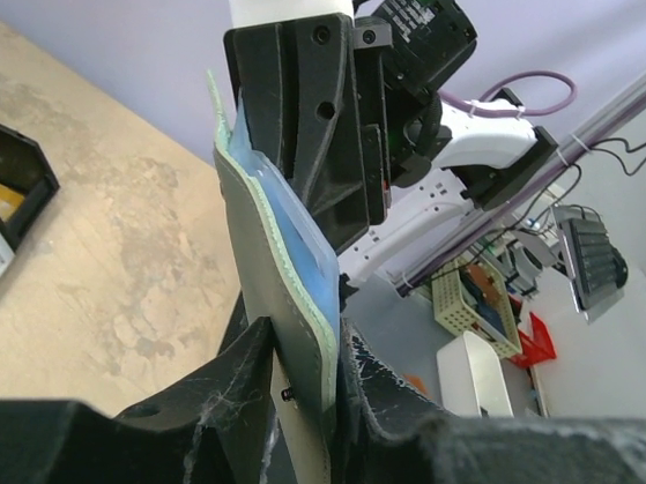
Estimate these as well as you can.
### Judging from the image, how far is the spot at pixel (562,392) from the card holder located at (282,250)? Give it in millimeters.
It comes to 3281 mm.

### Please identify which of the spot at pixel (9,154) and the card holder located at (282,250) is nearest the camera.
Going with the card holder located at (282,250).

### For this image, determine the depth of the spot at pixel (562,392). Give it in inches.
Roughly 112.0 in from the viewpoint.

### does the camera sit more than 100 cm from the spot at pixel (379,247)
no

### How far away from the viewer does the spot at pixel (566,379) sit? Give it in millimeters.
Somewhere near 2873 mm.

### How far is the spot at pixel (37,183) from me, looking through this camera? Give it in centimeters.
It's 53.9 cm away.

